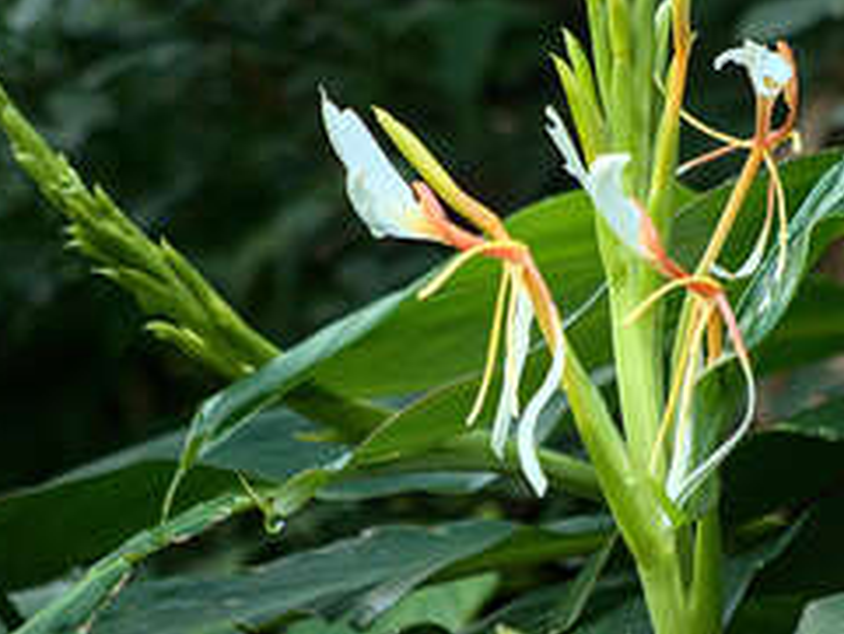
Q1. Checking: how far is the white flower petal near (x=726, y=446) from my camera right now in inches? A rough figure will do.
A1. 16 inches

